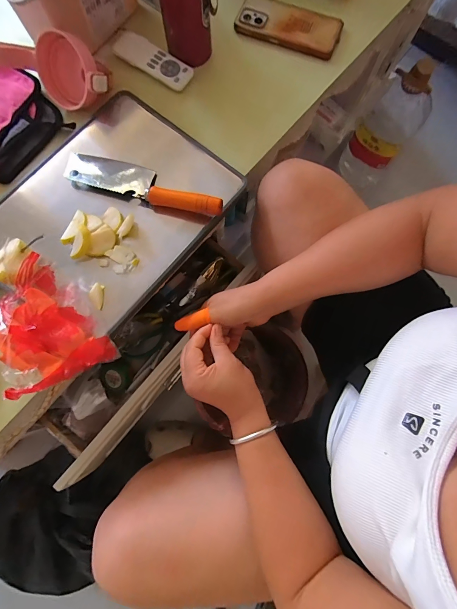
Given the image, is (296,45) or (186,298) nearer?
(296,45)

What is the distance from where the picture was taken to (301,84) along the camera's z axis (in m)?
0.47

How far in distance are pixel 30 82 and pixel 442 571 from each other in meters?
0.71

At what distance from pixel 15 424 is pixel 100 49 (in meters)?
0.56

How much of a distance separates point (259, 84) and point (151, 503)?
0.61 m

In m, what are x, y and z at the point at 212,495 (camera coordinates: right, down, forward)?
(-0.020, 0.244, 0.382)

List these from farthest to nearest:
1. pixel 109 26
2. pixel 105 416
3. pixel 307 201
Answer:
pixel 105 416, pixel 109 26, pixel 307 201

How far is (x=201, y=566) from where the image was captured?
340mm

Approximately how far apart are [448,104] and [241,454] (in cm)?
129.0

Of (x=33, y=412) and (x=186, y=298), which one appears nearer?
(x=33, y=412)

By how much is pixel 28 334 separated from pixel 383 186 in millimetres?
998

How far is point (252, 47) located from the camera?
0.48m

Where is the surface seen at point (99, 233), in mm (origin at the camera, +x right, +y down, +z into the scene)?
(-162, -89, 385)

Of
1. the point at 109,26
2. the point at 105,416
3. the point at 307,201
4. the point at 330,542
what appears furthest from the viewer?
the point at 105,416

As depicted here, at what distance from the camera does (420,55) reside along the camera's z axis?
41.57 inches

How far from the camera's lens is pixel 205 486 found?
0.39 m

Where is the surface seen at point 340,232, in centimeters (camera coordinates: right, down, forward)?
(13.2, -8.4, 35.4)

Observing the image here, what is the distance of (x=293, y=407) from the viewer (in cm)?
59.9

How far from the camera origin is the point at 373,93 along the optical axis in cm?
84.1

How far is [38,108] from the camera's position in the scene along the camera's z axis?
45.4cm

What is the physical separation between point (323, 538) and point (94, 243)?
432mm

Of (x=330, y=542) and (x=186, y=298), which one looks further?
(x=186, y=298)

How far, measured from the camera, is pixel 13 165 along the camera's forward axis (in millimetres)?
434
